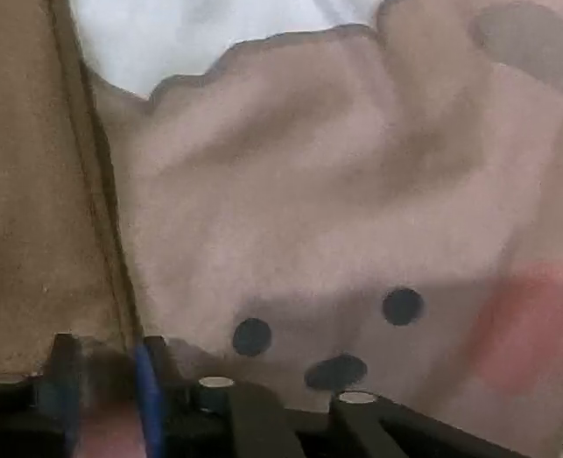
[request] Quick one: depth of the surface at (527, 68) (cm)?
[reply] Around 16.6 centimeters.
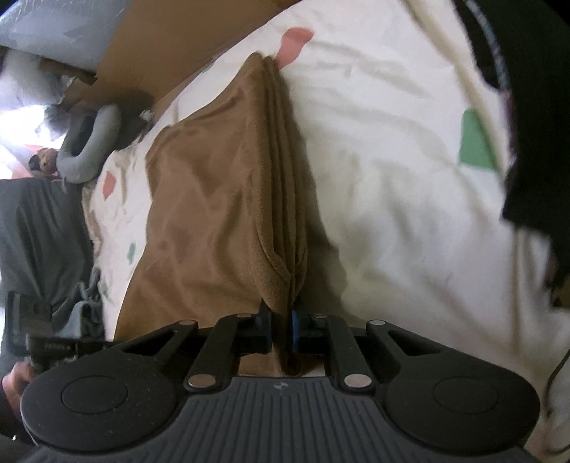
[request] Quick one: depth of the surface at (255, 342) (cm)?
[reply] Around 8.9 centimeters.
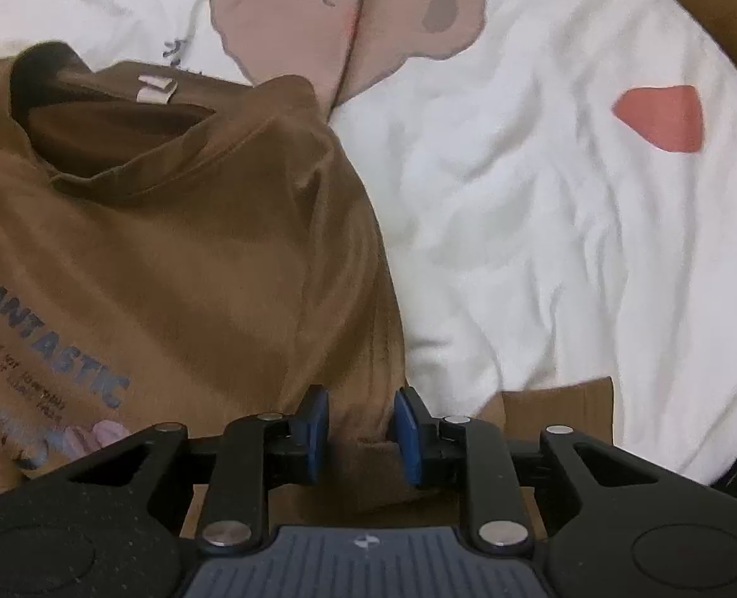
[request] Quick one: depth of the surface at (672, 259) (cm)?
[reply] Around 26.2 centimeters.
